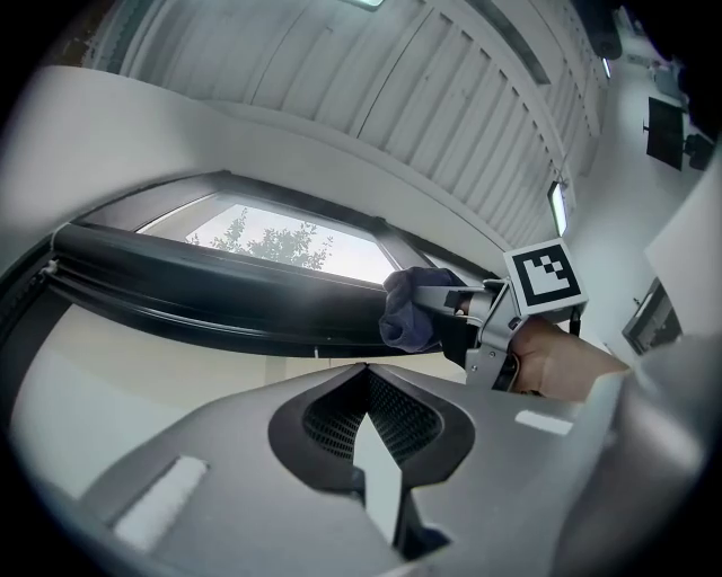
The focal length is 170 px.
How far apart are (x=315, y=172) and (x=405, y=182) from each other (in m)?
0.56

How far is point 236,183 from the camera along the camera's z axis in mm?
690

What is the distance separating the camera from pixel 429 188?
3.662 feet

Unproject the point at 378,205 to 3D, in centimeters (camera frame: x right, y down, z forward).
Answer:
(9.8, -50.2, 101.9)

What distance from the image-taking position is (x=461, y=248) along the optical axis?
1452 mm

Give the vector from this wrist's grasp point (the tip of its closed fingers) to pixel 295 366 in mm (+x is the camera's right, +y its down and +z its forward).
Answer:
(-102, 61, 102)

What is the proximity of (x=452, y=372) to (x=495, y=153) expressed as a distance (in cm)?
195.3

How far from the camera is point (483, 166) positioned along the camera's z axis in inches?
46.93

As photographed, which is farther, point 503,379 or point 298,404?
point 503,379

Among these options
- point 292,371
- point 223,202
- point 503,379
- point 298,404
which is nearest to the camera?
point 298,404

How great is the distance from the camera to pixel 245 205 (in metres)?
0.75

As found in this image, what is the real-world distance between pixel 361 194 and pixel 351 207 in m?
0.10

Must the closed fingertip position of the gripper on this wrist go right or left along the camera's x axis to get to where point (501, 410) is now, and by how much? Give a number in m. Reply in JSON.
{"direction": "right", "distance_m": 0.047}

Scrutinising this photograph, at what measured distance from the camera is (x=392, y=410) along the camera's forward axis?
79 mm

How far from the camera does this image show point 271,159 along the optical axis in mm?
707

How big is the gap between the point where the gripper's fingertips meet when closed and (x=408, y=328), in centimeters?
8.7

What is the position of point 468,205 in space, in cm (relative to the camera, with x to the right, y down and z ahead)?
(104.1, -77.9, 143.1)

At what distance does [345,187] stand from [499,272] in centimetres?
218.3

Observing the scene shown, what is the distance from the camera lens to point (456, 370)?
13.15 inches

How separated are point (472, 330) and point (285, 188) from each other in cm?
103.4

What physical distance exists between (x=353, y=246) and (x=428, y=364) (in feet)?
2.56

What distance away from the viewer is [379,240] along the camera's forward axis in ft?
3.11

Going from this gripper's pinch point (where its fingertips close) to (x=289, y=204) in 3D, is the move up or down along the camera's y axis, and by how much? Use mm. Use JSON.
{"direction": "up", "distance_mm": 484}

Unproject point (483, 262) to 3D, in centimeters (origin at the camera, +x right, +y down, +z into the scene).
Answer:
(134.2, -25.1, 166.1)

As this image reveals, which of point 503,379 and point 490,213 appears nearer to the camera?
point 503,379

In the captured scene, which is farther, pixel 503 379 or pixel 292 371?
pixel 292 371

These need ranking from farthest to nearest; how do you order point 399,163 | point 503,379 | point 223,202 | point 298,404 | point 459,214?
point 459,214, point 399,163, point 223,202, point 503,379, point 298,404
